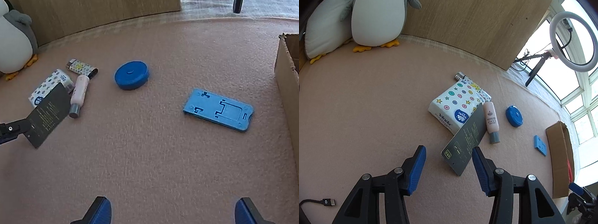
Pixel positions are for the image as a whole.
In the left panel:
the round case located at (x=132, y=74)-the cardboard box located at (x=287, y=69) closer to camera: the cardboard box
the blue holder located at (x=218, y=109) max extent: 77 mm
Euclidean distance the cardboard box located at (x=287, y=69) to the blue holder located at (x=218, y=109): 91 mm
